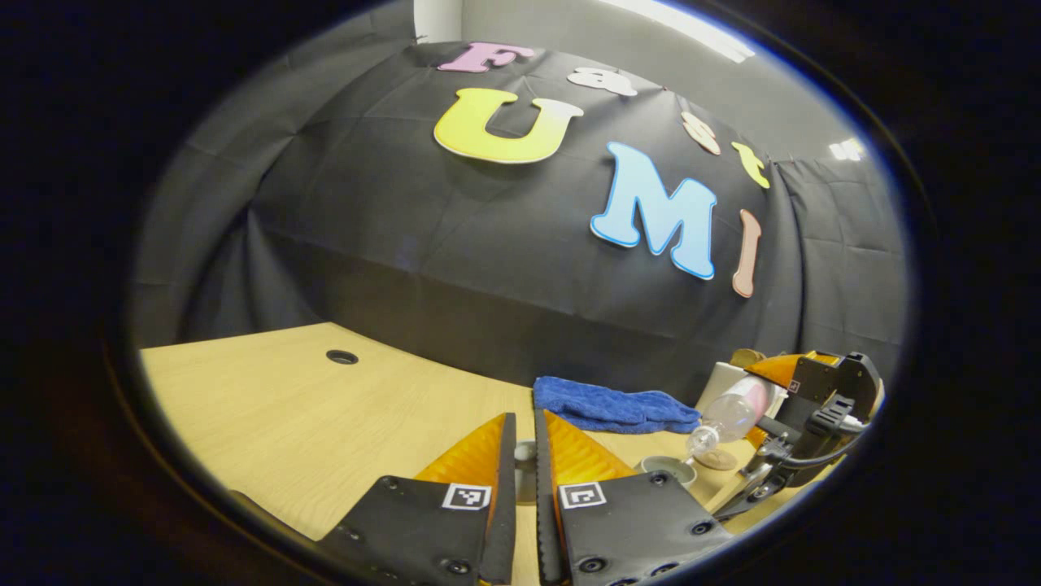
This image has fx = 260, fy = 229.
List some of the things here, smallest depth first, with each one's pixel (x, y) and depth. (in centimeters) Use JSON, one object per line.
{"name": "blue towel", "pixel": [589, 407], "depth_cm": 39.2}
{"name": "yellow letter U", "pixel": [461, 130], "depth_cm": 47.8}
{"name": "blue letter M", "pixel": [637, 182], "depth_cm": 54.7}

